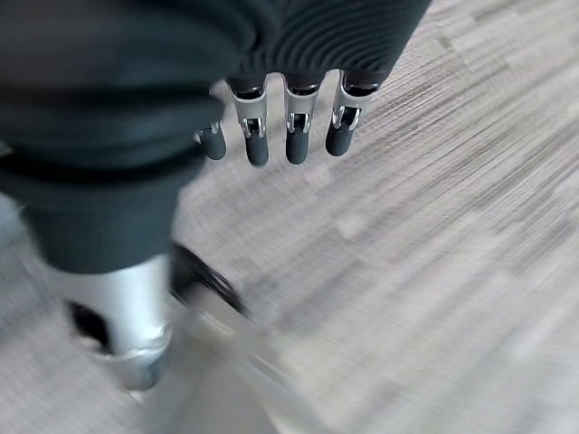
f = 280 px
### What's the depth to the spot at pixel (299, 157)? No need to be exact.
189 millimeters

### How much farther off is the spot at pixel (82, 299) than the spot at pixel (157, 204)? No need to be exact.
22 millimeters

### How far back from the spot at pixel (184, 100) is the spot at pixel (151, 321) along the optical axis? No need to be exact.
57 millimeters

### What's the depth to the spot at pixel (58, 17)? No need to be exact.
38 millimeters

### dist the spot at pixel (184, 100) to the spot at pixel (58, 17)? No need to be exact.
20 millimeters

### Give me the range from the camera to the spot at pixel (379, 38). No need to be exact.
62 millimeters

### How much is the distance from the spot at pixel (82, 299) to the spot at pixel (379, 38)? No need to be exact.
105 millimeters

